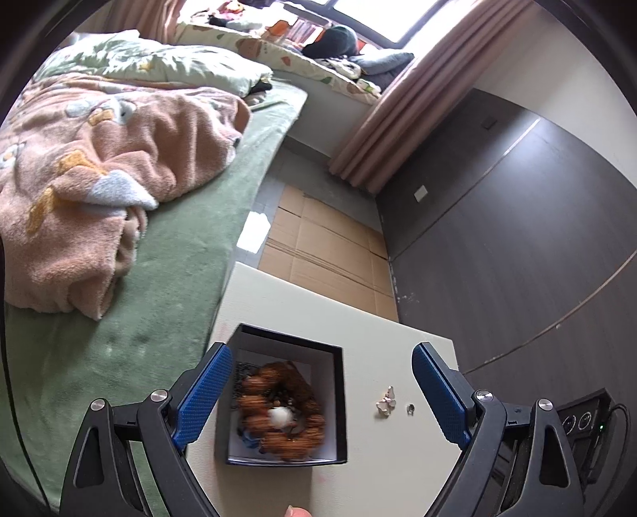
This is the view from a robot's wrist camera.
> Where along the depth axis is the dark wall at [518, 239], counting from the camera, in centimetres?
roughly 66.5 centimetres
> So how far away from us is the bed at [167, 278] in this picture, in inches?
roughly 9.1 inches
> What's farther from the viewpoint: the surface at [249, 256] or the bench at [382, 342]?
the surface at [249, 256]
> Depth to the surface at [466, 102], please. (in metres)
roughly 1.077 metres
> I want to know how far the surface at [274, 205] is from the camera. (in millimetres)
roughly 1134 millimetres
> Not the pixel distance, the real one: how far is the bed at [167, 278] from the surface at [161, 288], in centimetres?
roughly 1.4 centimetres
